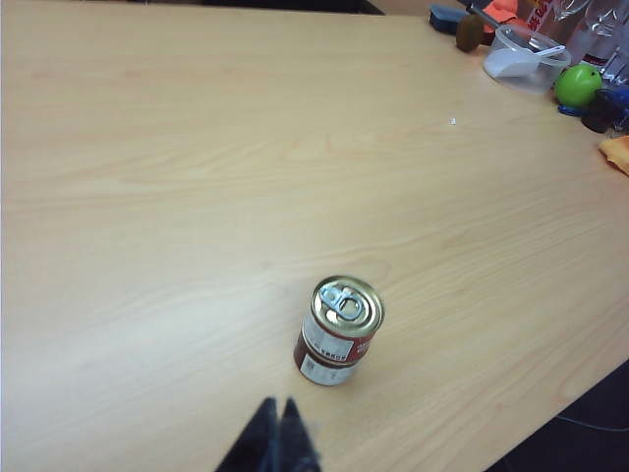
Q: Looking at the image, is the can at x=341, y=324 situated on the gripper's left or right?
A: Right
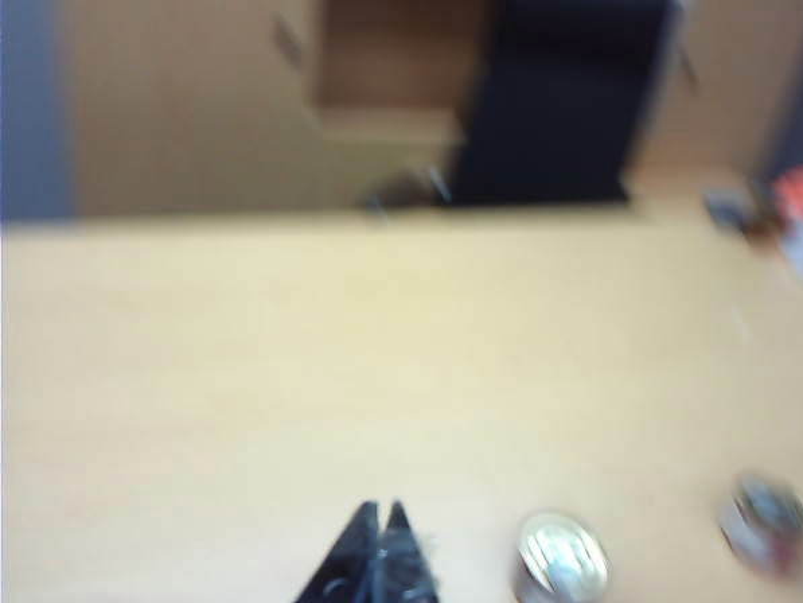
Q: Looking at the image, is the can at x=770, y=525 situated on the gripper's left or right?
A: Right
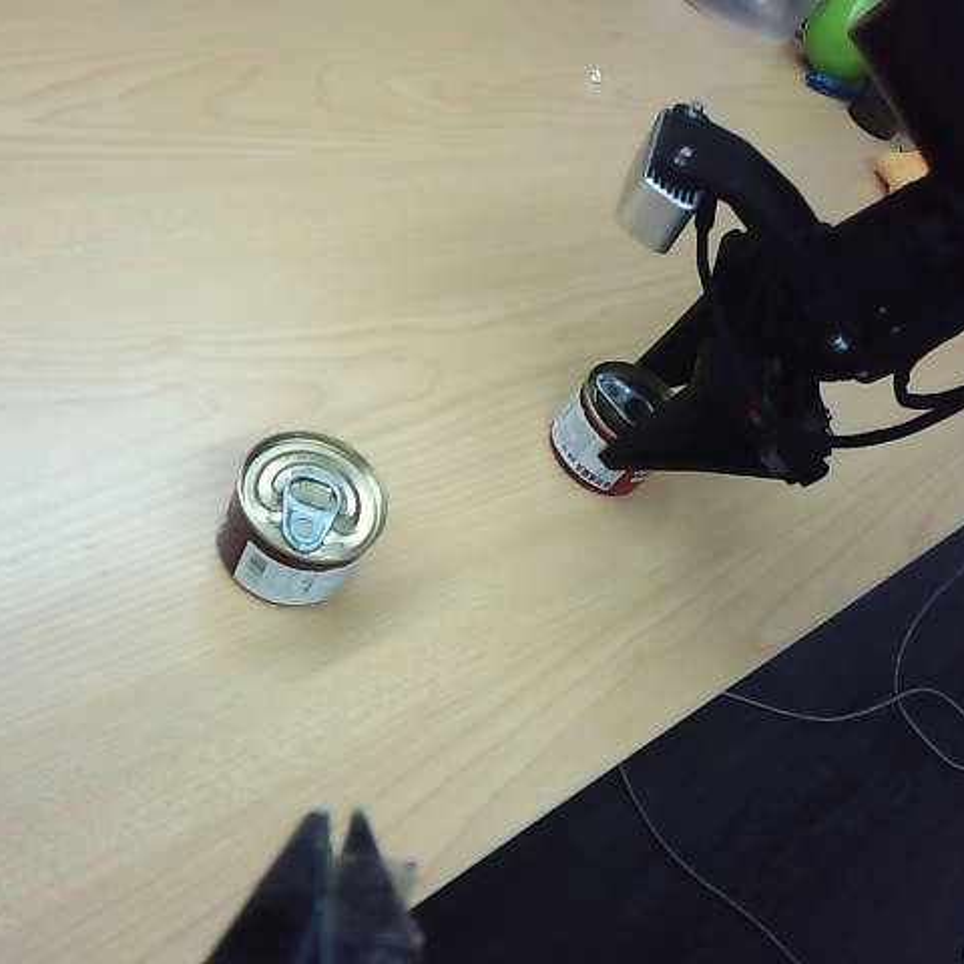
Q: Looking at the image, is the can at x=308, y=507 situated on the gripper's left or right?
A: Left
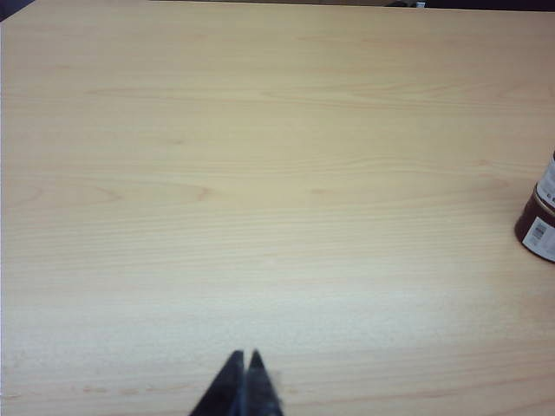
Q: Looking at the image, is the can at x=534, y=227 situated on the gripper's left or right?
A: Right
